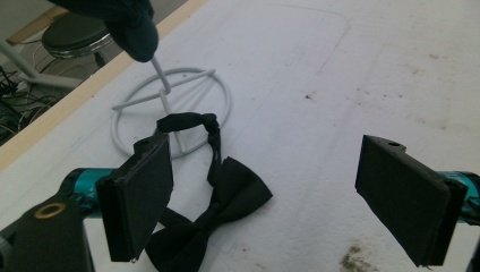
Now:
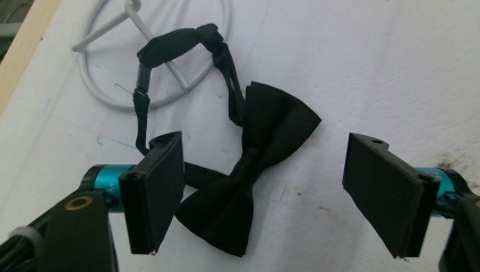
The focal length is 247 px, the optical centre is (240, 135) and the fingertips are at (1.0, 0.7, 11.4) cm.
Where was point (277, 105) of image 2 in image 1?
[242, 177]
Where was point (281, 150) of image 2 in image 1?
[238, 210]
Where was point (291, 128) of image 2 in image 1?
[248, 196]
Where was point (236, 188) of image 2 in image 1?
[195, 231]
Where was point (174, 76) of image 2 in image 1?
[177, 142]
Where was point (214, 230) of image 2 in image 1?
[172, 265]
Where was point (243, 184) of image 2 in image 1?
[202, 229]
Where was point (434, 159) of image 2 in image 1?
[348, 242]
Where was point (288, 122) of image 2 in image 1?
[247, 191]
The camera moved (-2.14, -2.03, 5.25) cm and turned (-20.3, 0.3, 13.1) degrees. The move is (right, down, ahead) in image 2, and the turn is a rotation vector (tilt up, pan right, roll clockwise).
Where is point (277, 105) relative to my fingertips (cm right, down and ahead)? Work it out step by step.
Match in image 1: (242, 177)
Lens distortion: small
With the camera's turn undone = (242, 177) rotated by (20.3, -0.3, -13.1) degrees = (240, 88)
Shift in x = 240 - 277 = -37 px
Pixels from centre = 240 - 240 = 0 px
Depth = (focal length × move right - pixels from centre × move ahead) / shift = (247 × (-2.14) - 0 × 5.25) / (-37) = (-528.58 - 0) / (-37) = -528.58 / (-37) = 14.3 cm
Right of the camera = (x - centre x) × depth / focal length = (277 - 240) × 14.3 / 247 = 2.1 cm
Down from the camera = (y - centre y) × depth / focal length = (105 - 135) × 14.3 / 247 = -1.7 cm
Offset = (right, down, depth) - fingertips = (2.1, -1.7, 14.3) - (1.0, 0.7, 11.4) = (1.1, -2.4, 2.9) cm
If I closed now, would that point be between the fingertips? no
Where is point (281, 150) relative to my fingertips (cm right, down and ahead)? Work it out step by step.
Match in image 1: (238, 210)
Lens distortion: small
With the camera's turn undone = (238, 210) rotated by (20.3, -0.3, -13.1) degrees = (243, 120)
Shift in x = 243 - 281 = -38 px
Pixels from centre = 243 - 240 = 3 px
Depth = (focal length × move right - pixels from centre × move ahead) / shift = (247 × (-2.14) - 3 × 5.25) / (-38) = (-528.58 - 15.75) / (-38) = -544.33 / (-38) = 14.3 cm
Right of the camera = (x - centre x) × depth / focal length = (281 - 240) × 14.3 / 247 = 2.4 cm
Down from the camera = (y - centre y) × depth / focal length = (150 - 135) × 14.3 / 247 = 0.9 cm
Offset = (right, down, depth) - fingertips = (2.4, 0.9, 14.3) - (1.0, 0.7, 11.4) = (1.4, 0.2, 2.9) cm
If I closed now, would that point be between the fingertips? no
